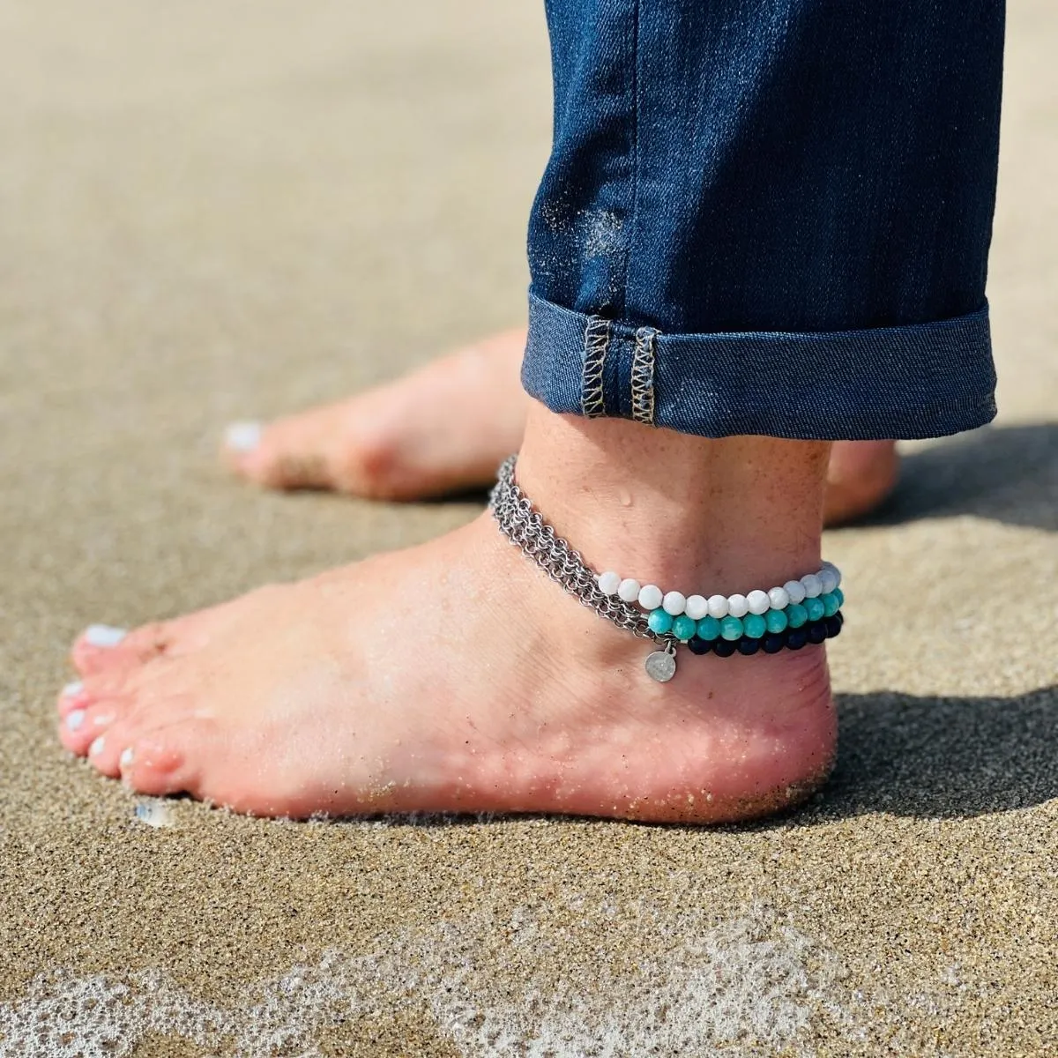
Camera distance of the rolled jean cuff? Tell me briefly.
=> It's roughly 61.5 cm from the lens.
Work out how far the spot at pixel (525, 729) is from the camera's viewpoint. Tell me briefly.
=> Depth: 70.0 cm.
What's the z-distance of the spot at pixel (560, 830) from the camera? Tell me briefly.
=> 69.3 cm.
